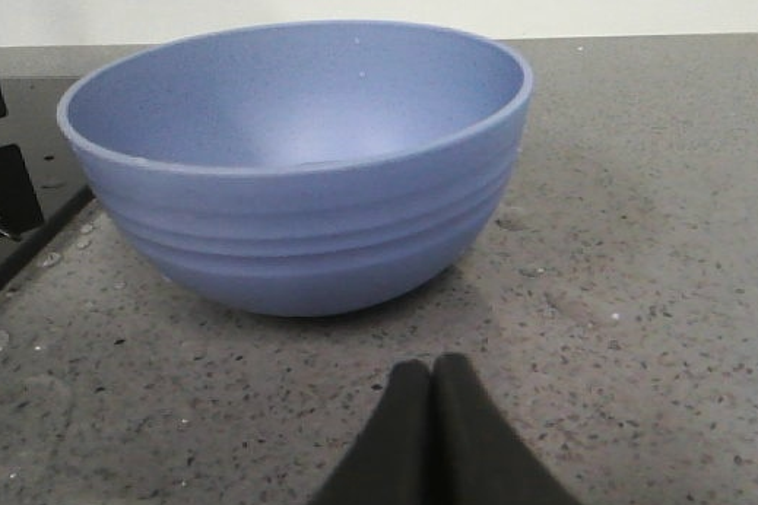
[INFO] the lighter blue bowl breadth: 118 millimetres
